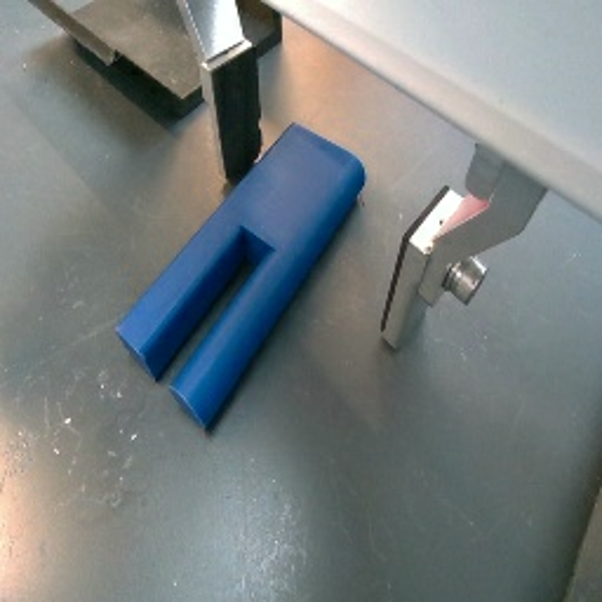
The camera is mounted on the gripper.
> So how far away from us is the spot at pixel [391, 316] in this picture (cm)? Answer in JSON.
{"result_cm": 12.9}
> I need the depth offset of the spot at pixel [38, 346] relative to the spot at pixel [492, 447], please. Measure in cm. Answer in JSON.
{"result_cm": 2.2}
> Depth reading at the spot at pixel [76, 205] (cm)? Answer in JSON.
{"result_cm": 16.7}
